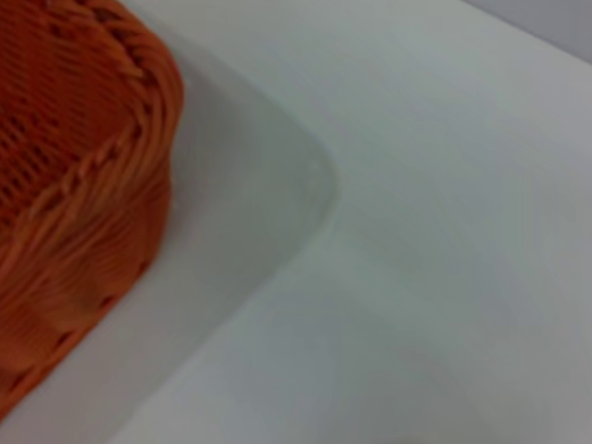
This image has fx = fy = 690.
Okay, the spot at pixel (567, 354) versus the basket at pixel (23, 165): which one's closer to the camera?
Looks like the spot at pixel (567, 354).
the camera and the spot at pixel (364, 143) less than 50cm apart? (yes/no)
Yes
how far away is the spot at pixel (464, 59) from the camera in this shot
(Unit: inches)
Approximately 11.9in.
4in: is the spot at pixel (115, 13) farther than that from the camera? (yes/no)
Yes
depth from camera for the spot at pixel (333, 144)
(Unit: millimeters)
Looks like 294mm.
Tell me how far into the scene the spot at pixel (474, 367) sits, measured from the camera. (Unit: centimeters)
It's roughly 24.0cm from the lens.
